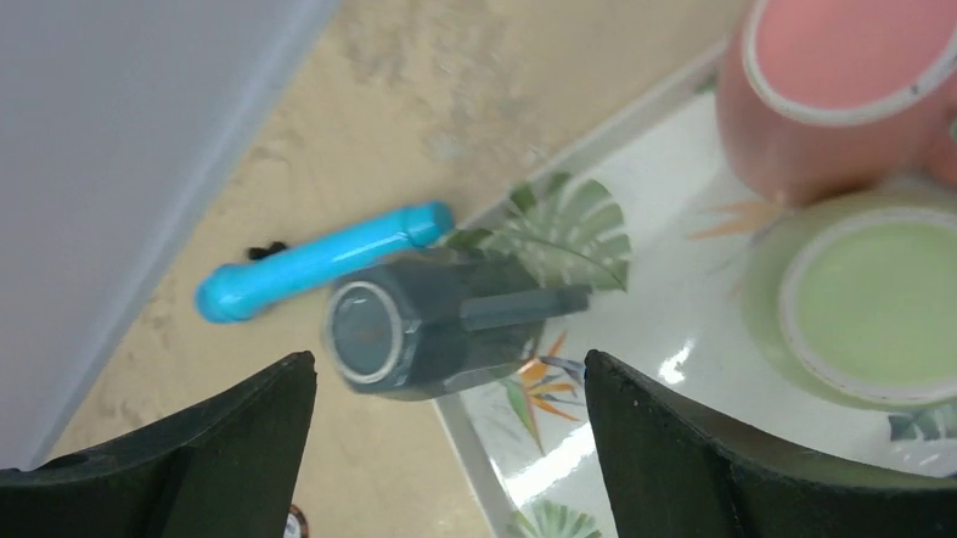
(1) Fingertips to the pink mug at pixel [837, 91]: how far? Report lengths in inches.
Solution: Looks like 5.7 inches.
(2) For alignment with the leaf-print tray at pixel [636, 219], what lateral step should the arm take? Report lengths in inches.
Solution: 4.0 inches to the right or so.
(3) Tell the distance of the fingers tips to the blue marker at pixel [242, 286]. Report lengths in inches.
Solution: Around 11.8 inches to the blue marker at pixel [242, 286].
